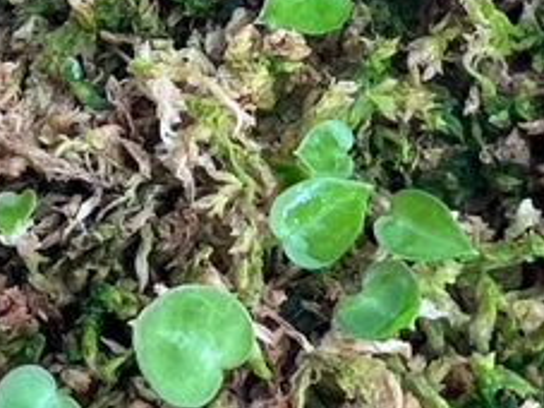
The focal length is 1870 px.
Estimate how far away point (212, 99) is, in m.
0.203
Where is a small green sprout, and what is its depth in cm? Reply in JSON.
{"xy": [192, 342], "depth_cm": 18.7}
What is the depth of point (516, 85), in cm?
21.5
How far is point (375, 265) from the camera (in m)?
0.199
